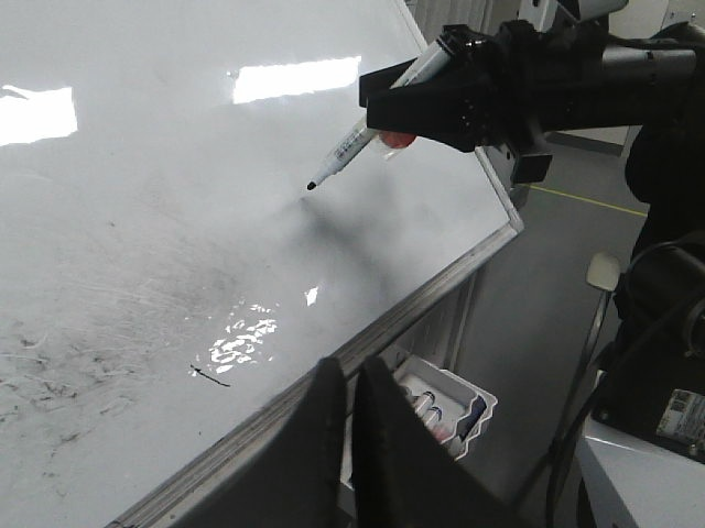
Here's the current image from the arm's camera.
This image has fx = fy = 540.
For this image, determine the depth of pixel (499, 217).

24.4 in, roughly.

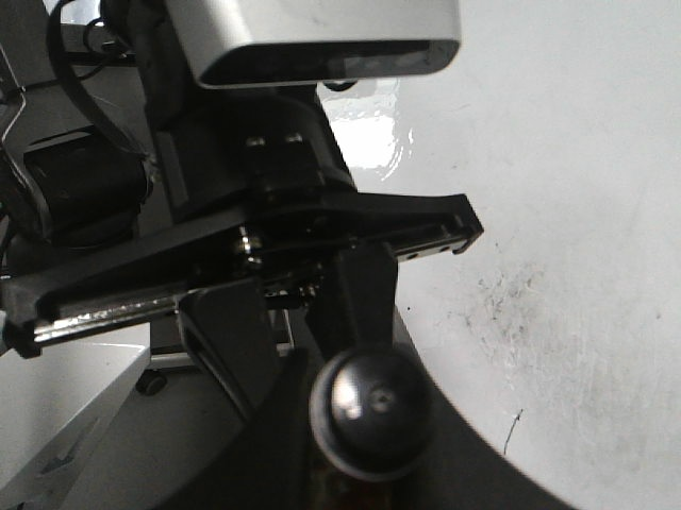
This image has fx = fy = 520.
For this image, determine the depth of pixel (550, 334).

11.4 in, roughly.

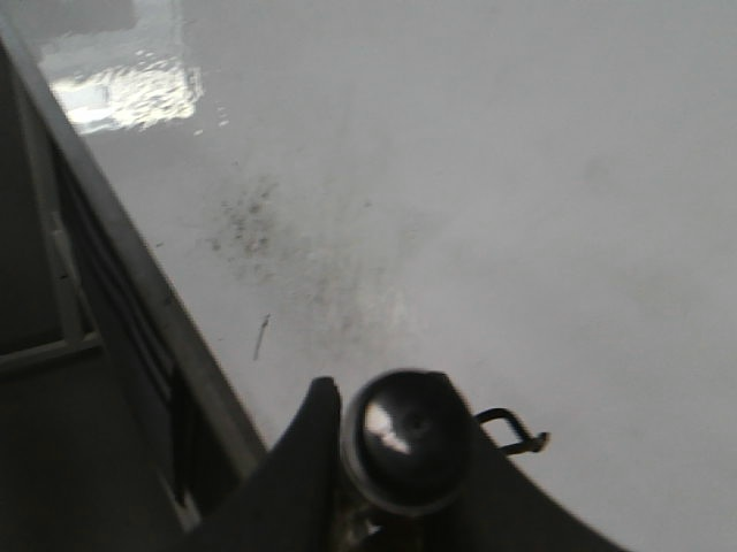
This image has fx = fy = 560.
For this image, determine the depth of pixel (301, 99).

13.6 in, roughly.

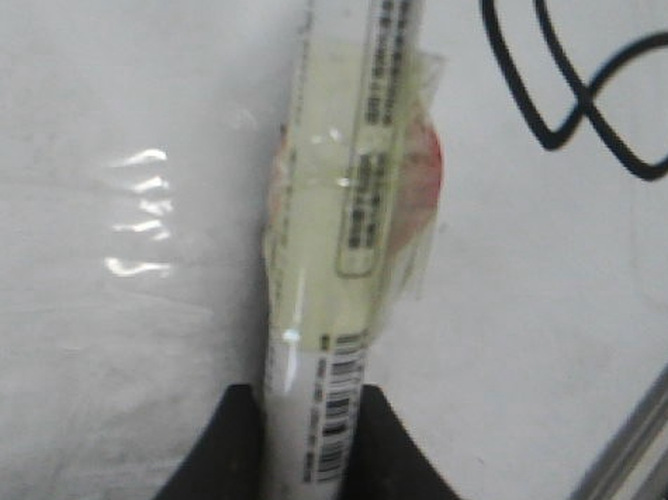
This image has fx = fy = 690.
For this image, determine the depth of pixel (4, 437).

4.3 in, roughly.

